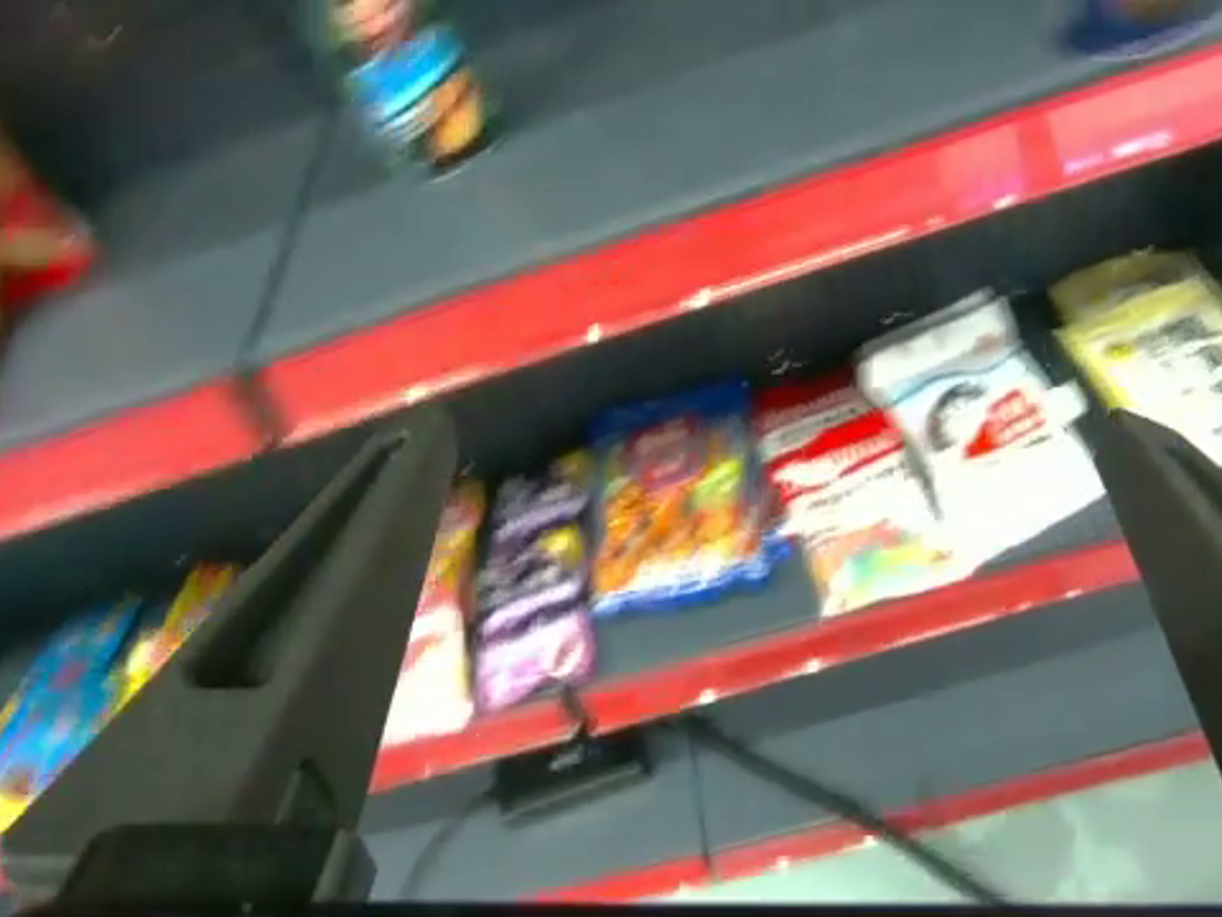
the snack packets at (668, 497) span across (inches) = 6.4
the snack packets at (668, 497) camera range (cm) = 77.4
